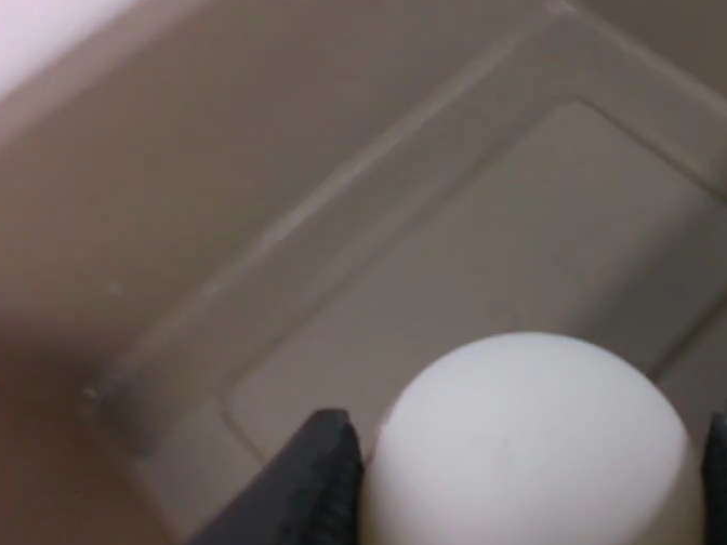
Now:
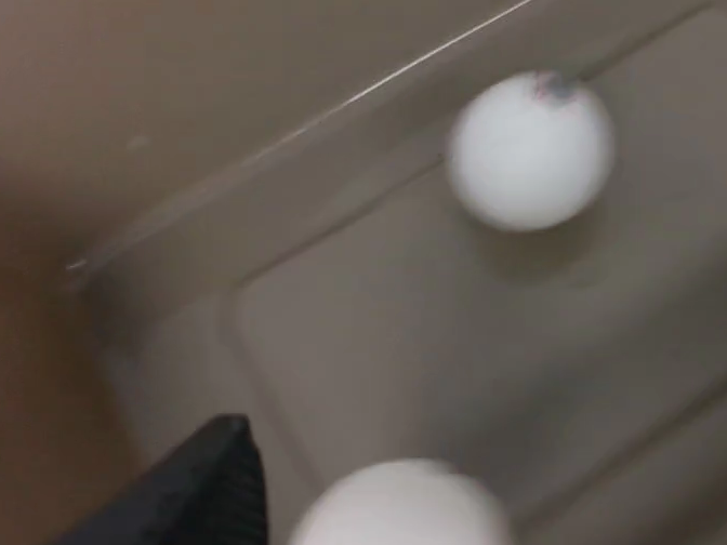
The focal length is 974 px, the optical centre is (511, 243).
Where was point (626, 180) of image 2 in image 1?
[525, 242]
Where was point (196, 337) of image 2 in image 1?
[202, 432]
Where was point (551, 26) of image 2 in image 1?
[444, 136]
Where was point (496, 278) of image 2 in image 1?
[437, 337]
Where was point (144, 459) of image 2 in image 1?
[178, 535]
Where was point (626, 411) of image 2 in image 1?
hidden
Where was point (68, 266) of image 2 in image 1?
[84, 395]
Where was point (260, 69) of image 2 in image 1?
[220, 208]
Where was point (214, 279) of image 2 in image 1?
[208, 383]
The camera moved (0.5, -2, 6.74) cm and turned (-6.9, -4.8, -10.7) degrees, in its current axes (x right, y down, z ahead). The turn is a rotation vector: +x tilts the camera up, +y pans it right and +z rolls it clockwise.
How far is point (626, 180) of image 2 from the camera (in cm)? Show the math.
Match in image 1: (525, 242)
Lens distortion: small
Corrected for the turn = (525, 242) rotated by (6.9, 4.8, 10.7) degrees = (618, 135)
Disparity in y = 135 - 180 = -45 px
Pixels from centre = 135 - 243 = -108 px
Depth = (focal length * move down - pixels from centre * move ahead) / disparity = (974 * (-2) - (-108) * 6.74) / (-45) = (-1948 - (-727.92)) / (-45) = -1220.08 / (-45) = 27.1 cm
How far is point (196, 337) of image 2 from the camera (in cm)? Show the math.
Match in image 1: (202, 432)
Lens distortion: small
Corrected for the turn = (202, 432) rotated by (6.9, 4.8, 10.7) degrees = (275, 259)
Disparity in x = 275 - 196 = 79 px
Pixels from centre = 275 - 511 = -236 px
Depth = (focal length * move right - pixels from centre * move ahead) / disparity = (974 * 0.5 - (-236) * 6.74) / 79 = (487 - (-1590.64)) / 79 = 2077.64 / 79 = 26.3 cm
